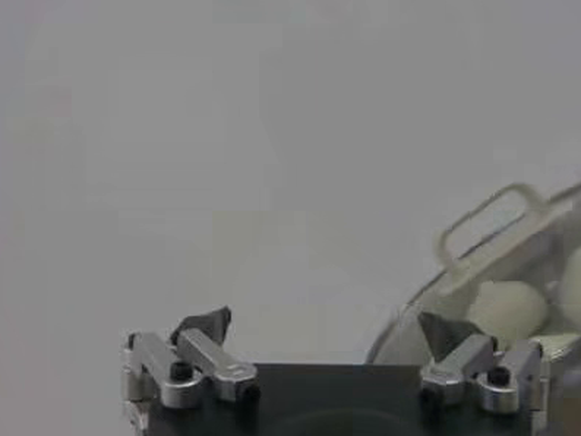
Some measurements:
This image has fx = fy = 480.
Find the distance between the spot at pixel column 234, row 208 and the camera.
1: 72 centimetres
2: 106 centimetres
1
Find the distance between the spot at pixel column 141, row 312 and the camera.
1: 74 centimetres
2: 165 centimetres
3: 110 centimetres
1
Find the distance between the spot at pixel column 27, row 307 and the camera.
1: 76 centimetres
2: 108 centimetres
1
